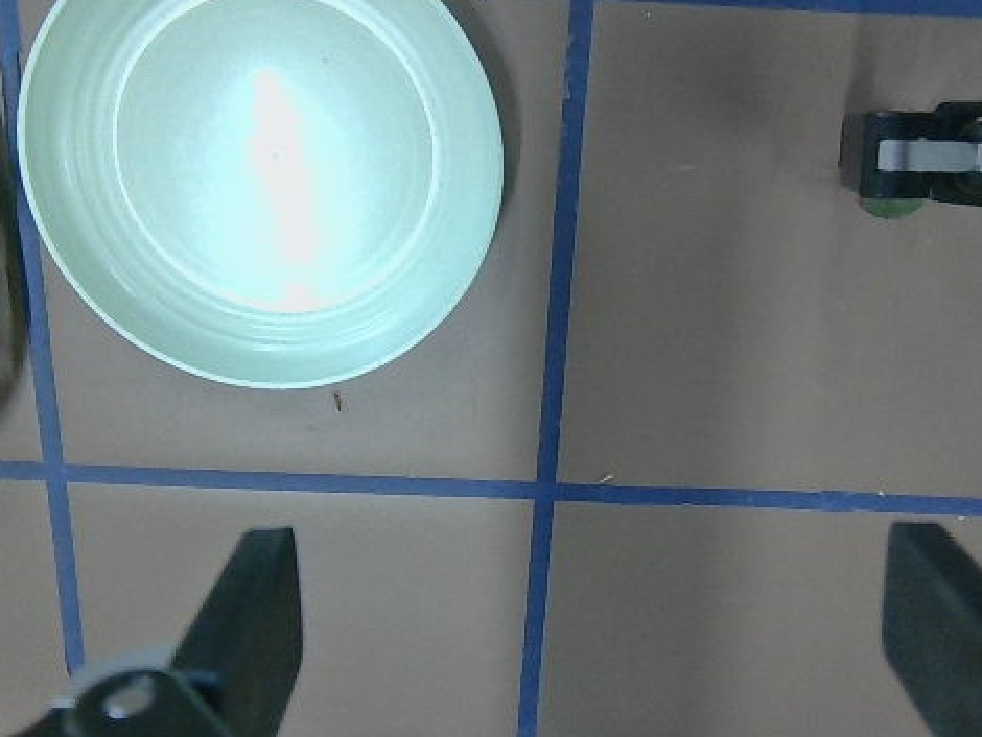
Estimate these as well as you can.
Determine whether the plate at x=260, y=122 is positioned to the right of the gripper in the frame.
A) No B) Yes

A)

Give the up/down error between the gripper's forward axis and the plate, measured in the wrist camera view.
A) 63 millimeters down B) 63 millimeters up

B)

Along the approach vector, what's the offset from the TCP to the plate?
A) 576 millimeters B) 125 millimeters C) 268 millimeters D) 58 millimeters

C)

